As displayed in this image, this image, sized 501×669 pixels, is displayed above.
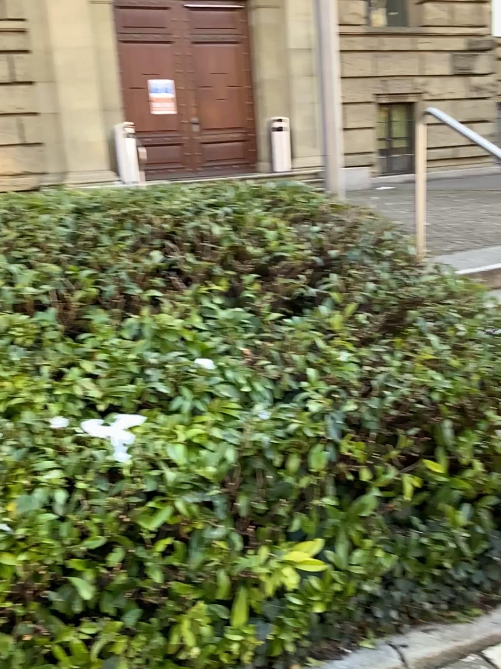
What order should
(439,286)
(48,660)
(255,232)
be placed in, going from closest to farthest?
(48,660) < (439,286) < (255,232)

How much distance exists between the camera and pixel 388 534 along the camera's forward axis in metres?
2.56

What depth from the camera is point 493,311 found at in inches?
120

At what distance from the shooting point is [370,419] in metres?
2.44

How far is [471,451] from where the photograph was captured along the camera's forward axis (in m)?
2.52

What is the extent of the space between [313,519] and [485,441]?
688 millimetres

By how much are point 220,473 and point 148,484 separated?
0.21m

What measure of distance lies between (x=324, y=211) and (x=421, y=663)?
2067 millimetres

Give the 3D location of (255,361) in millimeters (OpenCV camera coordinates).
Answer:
(19, 93, 2581)

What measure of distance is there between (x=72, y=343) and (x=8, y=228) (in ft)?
2.53

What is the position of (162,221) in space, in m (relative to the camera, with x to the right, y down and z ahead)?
(-0.37, -0.48, 3.26)

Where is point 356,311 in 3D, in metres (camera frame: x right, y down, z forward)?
(0.41, -0.09, 2.90)

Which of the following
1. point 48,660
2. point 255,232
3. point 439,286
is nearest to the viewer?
point 48,660

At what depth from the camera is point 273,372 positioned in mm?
2527

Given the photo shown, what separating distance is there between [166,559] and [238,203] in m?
1.91

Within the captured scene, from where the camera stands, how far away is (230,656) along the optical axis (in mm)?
2284

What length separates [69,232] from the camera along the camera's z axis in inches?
120

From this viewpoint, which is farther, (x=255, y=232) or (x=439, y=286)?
(x=255, y=232)

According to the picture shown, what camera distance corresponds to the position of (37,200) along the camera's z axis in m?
3.37

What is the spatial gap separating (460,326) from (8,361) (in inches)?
62.7

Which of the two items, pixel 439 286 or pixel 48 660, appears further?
pixel 439 286

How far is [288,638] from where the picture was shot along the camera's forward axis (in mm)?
2325
